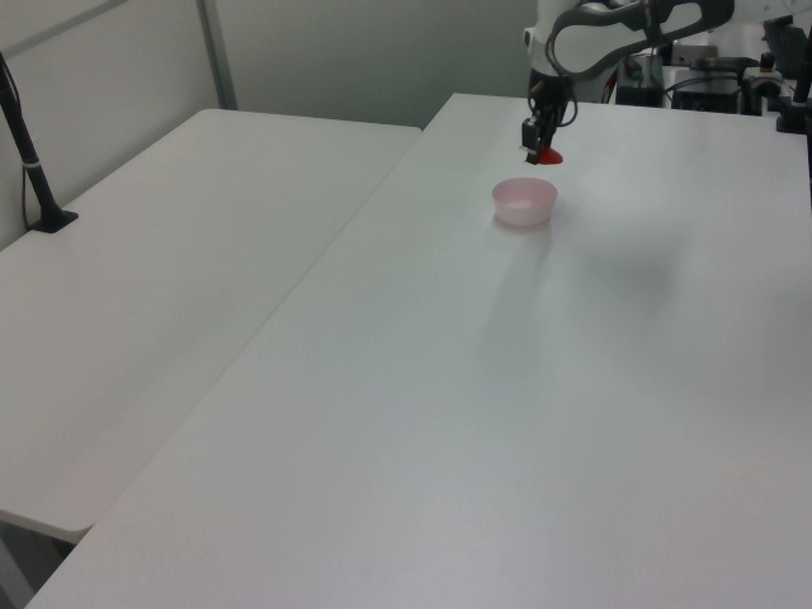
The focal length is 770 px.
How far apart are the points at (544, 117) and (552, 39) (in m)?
0.204
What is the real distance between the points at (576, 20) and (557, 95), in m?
0.205
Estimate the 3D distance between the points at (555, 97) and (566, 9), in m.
0.152
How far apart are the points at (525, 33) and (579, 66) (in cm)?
24.0
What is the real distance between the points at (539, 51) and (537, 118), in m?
0.114
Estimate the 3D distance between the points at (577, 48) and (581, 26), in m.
0.030
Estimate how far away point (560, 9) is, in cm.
116.3
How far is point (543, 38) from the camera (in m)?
1.210
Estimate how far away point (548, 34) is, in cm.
120.2
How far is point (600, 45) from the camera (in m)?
1.064
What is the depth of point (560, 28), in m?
1.093
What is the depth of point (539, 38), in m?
1.216
